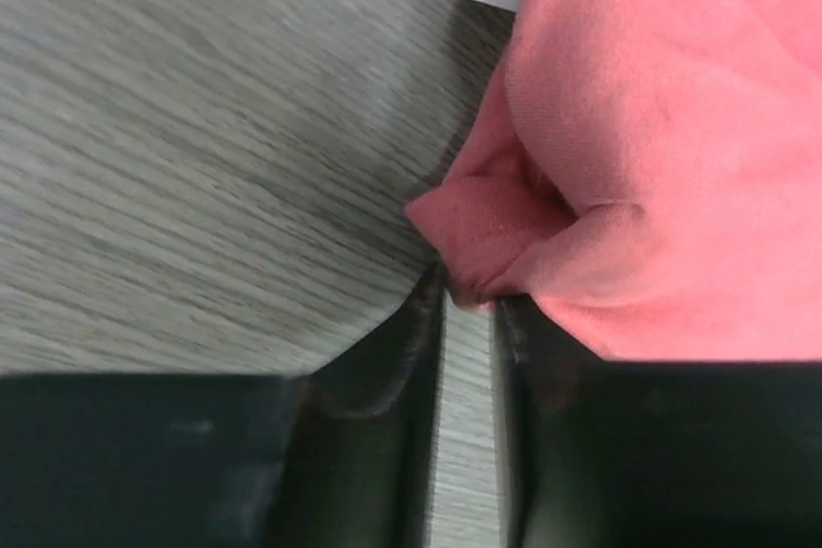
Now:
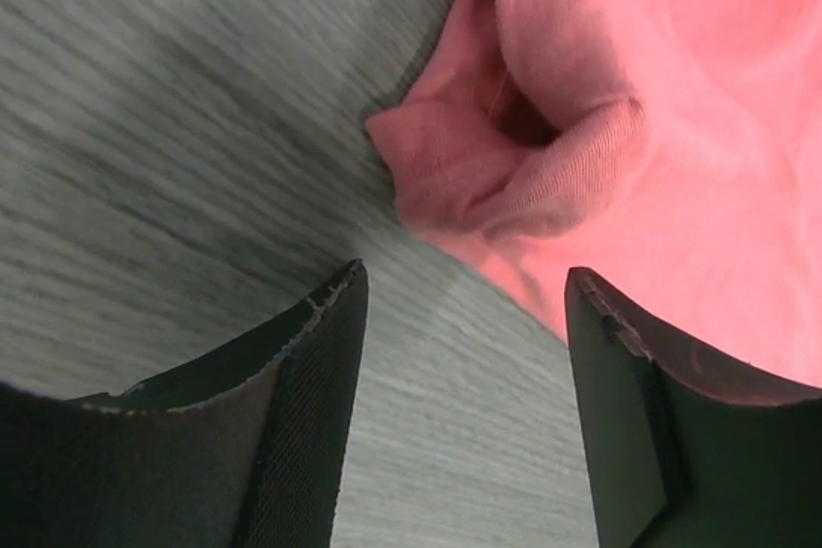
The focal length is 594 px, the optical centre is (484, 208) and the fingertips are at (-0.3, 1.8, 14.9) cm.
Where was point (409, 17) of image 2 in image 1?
[448, 89]
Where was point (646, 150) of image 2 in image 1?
[669, 241]
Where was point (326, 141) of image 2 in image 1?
[372, 222]
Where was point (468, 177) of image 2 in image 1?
[487, 258]
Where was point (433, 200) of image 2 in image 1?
[463, 277]
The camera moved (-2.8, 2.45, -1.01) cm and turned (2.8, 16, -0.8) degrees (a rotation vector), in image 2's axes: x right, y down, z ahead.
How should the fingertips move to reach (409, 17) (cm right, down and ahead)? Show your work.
Match in image 1: (448, 89)
Lens distortion: small
With the camera's turn undone = (448, 89) rotated by (-2.8, -16, 0.8) degrees = (277, 111)
Disparity in x = 277 - 409 = -132 px
Pixels from centre = 277 - 484 = -207 px
Depth = (focal length · move right - pixels from centre · move ahead) / disparity = (594 · (-2.8) - (-207) · (-1.01)) / (-132) = (-1663.2 - 209.07) / (-132) = -1872.27 / (-132) = 14.2 cm
Right of the camera = (x - centre x) · depth / focal length = (409 - 484) · 14.2 / 594 = -1.8 cm
Down from the camera = (y - centre y) · depth / focal length = (17 - 208) · 14.2 / 594 = -4.6 cm
From the fingertips = (right, down, depth) - fingertips = (-1.8, -4.6, 14.2) - (-0.3, 1.8, 14.9) = (-1.5, -6.4, -0.7) cm
Would closing now pinch that exact spot? no
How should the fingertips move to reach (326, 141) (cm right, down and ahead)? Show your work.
Match in image 1: (372, 222)
Lens distortion: small
With the camera's turn undone = (372, 222) rotated by (-2.8, -16, 0.8) degrees = (185, 251)
Disparity in x = 185 - 326 = -141 px
Pixels from centre = 185 - 484 = -299 px
Depth = (focal length · move right - pixels from centre · move ahead) / disparity = (594 · (-2.8) - (-299) · (-1.01)) / (-141) = (-1663.2 - 301.99) / (-141) = -1965.19 / (-141) = 13.9 cm
Right of the camera = (x - centre x) · depth / focal length = (326 - 484) · 13.9 / 594 = -3.7 cm
Down from the camera = (y - centre y) · depth / focal length = (141 - 208) · 13.9 / 594 = -1.6 cm
From the fingertips = (right, down, depth) - fingertips = (-3.7, -1.6, 13.9) - (-0.3, 1.8, 14.9) = (-3.4, -3.4, -1.0) cm
Would closing now pinch that exact spot? no
